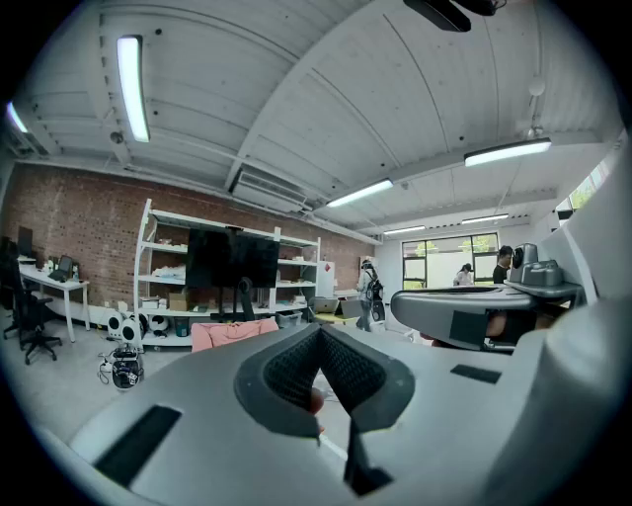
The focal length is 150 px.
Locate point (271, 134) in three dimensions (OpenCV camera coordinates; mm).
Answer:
(-571, -1400, 1477)

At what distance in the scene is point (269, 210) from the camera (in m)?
2.884

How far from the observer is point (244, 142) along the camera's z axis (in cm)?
139.6

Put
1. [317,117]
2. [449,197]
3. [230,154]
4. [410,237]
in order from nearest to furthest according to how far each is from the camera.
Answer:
[317,117]
[230,154]
[449,197]
[410,237]

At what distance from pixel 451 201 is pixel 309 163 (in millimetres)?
3174

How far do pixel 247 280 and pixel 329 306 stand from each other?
41.59 inches

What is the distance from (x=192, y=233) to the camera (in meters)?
1.450

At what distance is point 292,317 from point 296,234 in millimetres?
1880

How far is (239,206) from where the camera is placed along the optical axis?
8.519 feet

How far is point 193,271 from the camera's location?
4.769 feet

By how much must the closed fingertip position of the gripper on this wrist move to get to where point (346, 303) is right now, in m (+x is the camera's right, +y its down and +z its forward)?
(0.333, 0.601, 1.655)

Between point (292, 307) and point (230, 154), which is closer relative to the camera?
point (230, 154)

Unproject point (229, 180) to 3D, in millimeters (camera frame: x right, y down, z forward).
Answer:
(-1475, -1175, 2116)

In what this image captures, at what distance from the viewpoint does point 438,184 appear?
2.142 metres

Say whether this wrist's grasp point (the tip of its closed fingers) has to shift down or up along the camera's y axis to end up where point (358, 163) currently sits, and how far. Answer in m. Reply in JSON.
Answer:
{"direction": "up", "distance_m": 1.331}

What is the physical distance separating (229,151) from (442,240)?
21.267 feet

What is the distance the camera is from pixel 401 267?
5.383 m

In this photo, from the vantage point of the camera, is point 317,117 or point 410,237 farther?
point 410,237

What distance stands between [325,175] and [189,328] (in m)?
3.207

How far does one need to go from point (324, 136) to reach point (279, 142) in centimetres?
56.8

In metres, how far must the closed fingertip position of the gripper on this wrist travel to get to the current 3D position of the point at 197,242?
2.014

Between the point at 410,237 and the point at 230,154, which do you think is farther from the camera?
the point at 410,237

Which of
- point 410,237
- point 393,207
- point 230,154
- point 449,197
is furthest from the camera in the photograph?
point 410,237

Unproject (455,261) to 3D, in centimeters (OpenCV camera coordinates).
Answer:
(477.8, 36.0, 409.6)

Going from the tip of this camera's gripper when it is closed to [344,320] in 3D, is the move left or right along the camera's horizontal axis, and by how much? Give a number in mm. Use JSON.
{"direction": "right", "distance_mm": 288}

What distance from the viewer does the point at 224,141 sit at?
1.486m

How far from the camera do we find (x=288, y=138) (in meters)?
1.554
